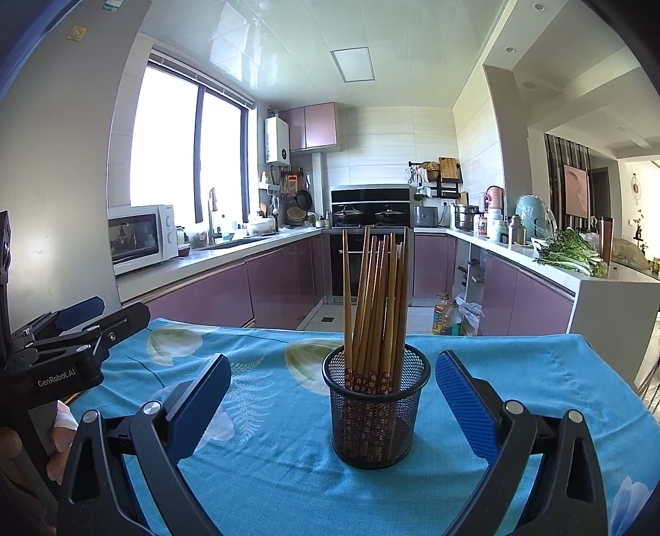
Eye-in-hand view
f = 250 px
**From where the camera stands, is the spot at (167, 142) or the spot at (427, 238) closer?**
The spot at (167, 142).

**From where the camera stands, is the spot at (442, 177) or the spot at (371, 384) closer?**
The spot at (371, 384).

**From where the camera stands, is the spot at (336, 245) or the spot at (356, 454) closer?**
The spot at (356, 454).

**I'd like the distance from the camera to the spot at (413, 276). A rough figure will do.**
8 ft.

